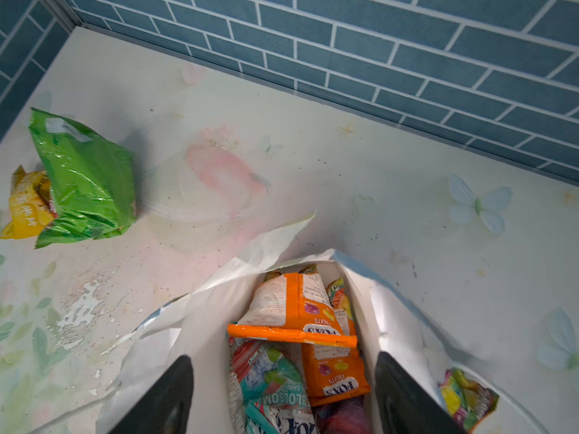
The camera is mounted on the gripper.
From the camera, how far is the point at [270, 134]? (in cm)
~47.4cm
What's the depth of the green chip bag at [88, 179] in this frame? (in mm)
~339mm
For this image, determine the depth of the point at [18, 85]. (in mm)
~520mm
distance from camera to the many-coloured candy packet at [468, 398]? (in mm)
~316mm
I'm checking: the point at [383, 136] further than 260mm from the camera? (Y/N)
Y
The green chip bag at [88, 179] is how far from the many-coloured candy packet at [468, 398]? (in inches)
~22.9in
